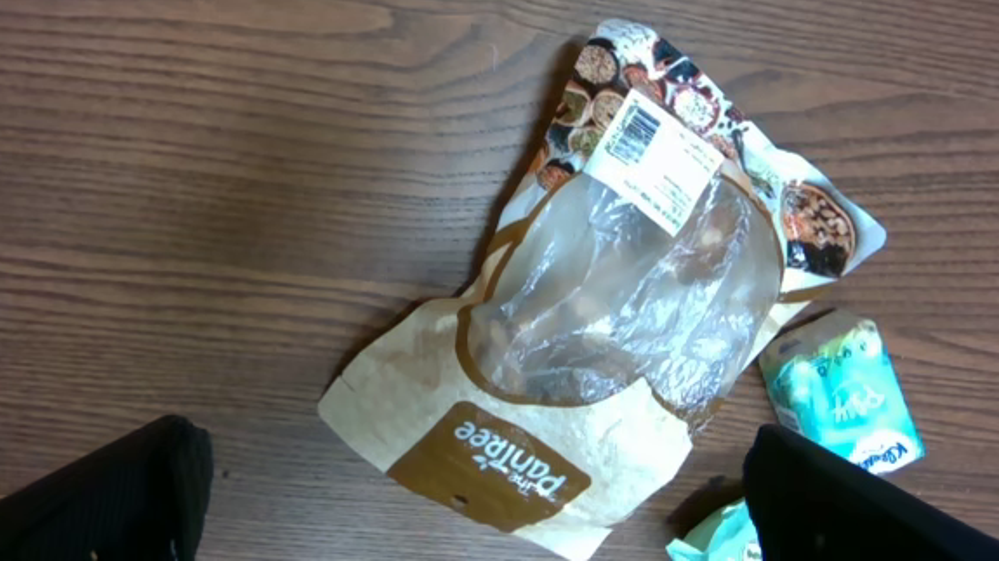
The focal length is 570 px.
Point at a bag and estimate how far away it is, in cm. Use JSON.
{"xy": [527, 402], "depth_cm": 22.1}
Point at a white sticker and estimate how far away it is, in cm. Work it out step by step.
Position in the image: (654, 162)
Opposite edges: (609, 129), (699, 194)
Size in the image = √((699 - 609)² + (194 - 129)²) = 111 px
Real size ≈ 4.3 cm
Distance from the camera = focal length · real size / size in the image = 570 · 4.3 / 111 = 22.1 cm
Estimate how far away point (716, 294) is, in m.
0.225
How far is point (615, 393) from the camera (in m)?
0.222
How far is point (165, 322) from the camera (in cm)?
25.3
